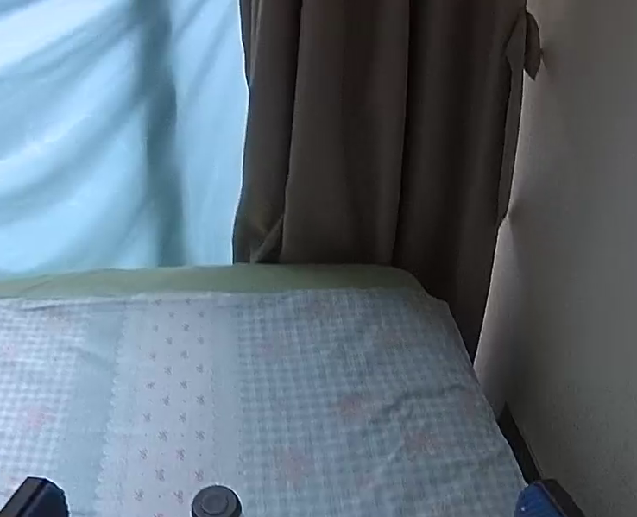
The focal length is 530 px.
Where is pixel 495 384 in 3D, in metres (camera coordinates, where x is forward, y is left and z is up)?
(0.970, -0.347, -0.236)

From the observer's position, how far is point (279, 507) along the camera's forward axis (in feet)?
1.794

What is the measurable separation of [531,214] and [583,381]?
0.296 meters

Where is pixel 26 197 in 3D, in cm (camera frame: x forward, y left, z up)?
(104.8, 64.1, 15.5)

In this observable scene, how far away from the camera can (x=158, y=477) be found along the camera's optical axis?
56.9 cm

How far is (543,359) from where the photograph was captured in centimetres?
81.4

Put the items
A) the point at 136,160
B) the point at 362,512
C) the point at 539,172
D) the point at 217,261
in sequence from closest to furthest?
the point at 362,512, the point at 539,172, the point at 136,160, the point at 217,261

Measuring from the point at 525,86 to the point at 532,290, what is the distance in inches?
13.88

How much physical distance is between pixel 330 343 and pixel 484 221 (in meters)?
0.368

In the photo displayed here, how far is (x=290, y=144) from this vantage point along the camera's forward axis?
0.857m

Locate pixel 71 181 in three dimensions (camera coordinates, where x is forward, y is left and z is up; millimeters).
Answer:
(1052, 527, 180)

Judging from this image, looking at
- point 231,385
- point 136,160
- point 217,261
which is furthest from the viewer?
point 217,261

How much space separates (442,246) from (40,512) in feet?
3.178

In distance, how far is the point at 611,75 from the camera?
618 mm

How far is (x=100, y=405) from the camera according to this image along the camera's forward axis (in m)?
0.658

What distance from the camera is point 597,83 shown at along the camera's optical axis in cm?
65.0

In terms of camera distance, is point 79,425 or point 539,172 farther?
point 539,172

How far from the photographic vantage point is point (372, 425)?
0.655m

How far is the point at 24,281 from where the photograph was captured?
35.24 inches

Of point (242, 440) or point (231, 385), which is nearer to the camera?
point (242, 440)

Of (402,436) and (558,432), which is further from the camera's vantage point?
(558,432)

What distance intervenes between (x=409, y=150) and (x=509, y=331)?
1.220ft

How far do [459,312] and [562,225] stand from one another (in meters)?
0.310
